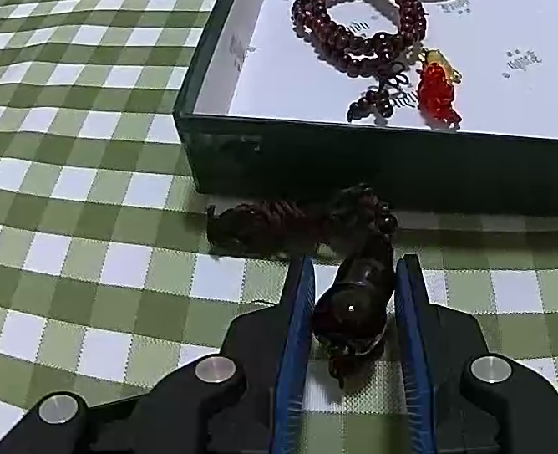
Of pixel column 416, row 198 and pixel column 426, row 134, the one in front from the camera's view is pixel column 426, row 134.
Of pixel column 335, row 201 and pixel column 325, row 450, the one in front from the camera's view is pixel column 325, row 450.
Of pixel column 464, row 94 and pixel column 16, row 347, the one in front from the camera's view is pixel column 16, row 347.
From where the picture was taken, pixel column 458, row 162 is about 0.13 metres away.
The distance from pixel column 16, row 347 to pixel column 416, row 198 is 0.13 metres.
